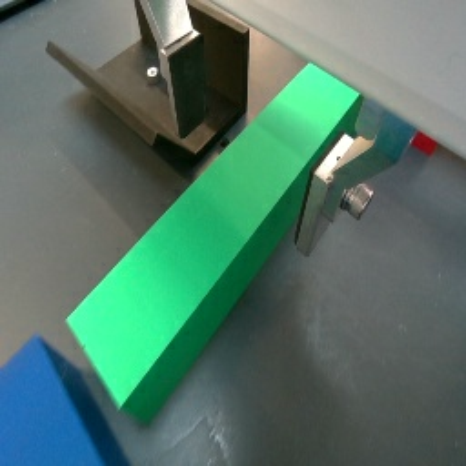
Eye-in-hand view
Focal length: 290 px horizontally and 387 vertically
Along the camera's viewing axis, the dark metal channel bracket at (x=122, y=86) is 22.8 centimeters out.
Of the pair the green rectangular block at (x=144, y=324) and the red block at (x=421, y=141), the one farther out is the red block.
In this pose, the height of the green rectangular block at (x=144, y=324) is 3.7 centimeters.
